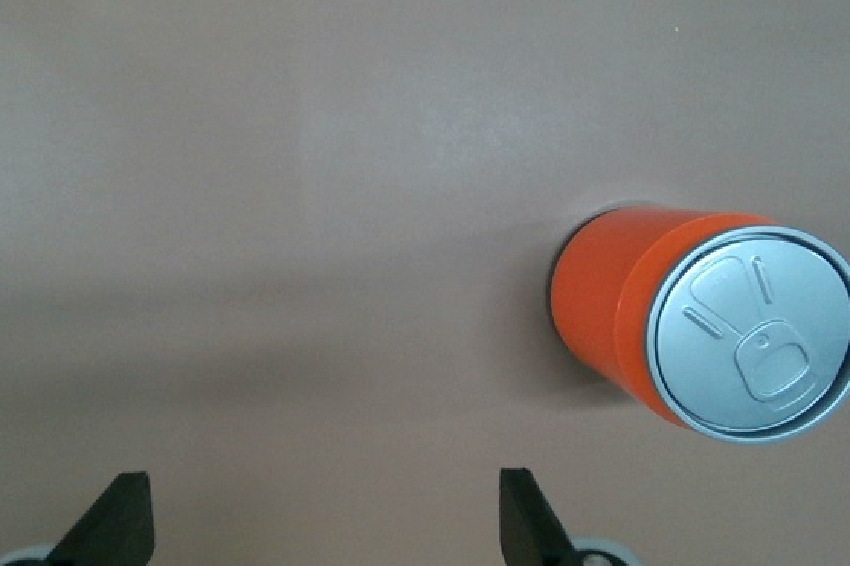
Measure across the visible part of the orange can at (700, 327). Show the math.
Real span ≈ 16.5 cm
Opposite edges: (693, 427), (709, 213)
Span in the image = √((709 - 693)² + (427 - 213)²) = 215 px
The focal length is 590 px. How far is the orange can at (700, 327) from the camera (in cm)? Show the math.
Distance = focal length · real span / span in the image = 590 · 16.5 / 215 = 45.3 cm
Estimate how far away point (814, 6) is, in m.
0.594
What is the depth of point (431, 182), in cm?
61.8
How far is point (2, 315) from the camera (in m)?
0.638
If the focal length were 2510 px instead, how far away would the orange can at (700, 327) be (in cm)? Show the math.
Distance = focal length · real span / span in the image = 2510 · 16.5 / 215 = 192.6 cm
